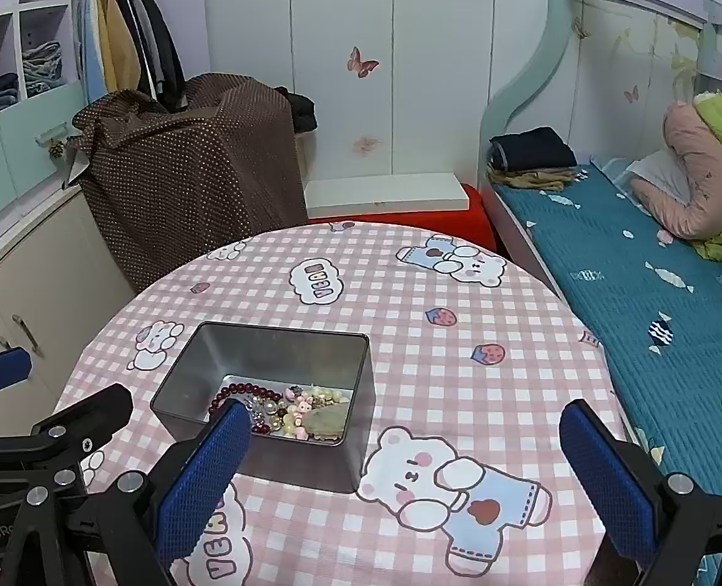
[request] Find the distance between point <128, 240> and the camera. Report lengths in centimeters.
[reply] 98.0 centimeters
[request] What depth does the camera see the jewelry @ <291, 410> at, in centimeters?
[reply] 29.9 centimeters
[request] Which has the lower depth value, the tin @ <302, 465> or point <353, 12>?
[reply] the tin @ <302, 465>
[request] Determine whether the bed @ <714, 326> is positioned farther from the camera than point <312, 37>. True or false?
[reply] false
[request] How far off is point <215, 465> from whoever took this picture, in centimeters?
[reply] 8.8 centimeters
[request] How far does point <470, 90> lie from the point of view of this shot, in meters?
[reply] 1.369 meters
